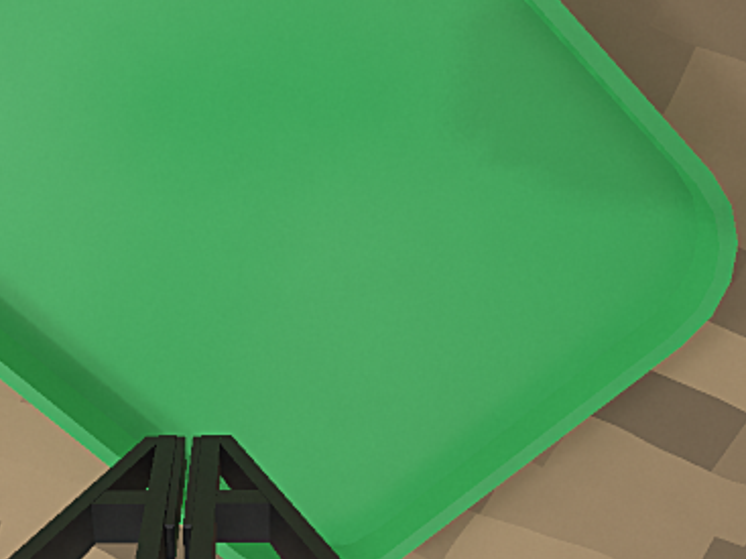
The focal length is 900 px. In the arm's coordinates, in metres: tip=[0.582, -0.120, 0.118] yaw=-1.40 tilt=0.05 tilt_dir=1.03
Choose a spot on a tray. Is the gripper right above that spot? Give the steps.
Tray: at (242, 167)
Going straight down, the gripper lands at: (228, 242)
Error right in the picture ≈ 0.004 m
Error up in the picture ≈ 0.018 m
Picture right, in the arm's axes = (cos(yaw), sin(yaw)) = (cos(-1.40), sin(-1.40)) = (0.170, -0.985)
Picture up, in the arm's axes = (-sin(yaw), cos(yaw)) = (0.985, 0.170)
Move = error right · picture right + error up · picture up = 0.004 · (0.170, -0.985) + 0.018 · (0.985, 0.170) = (0.018, -0.001) m
Target = tip + move = (0.582, -0.120) + (0.018, -0.001) = (0.600, -0.121) m
Length of the move = √(0.018² + (-0.001)²) = 0.018 m
Lined up (within 0.02 m)? 0.018 < 0.02, so yes
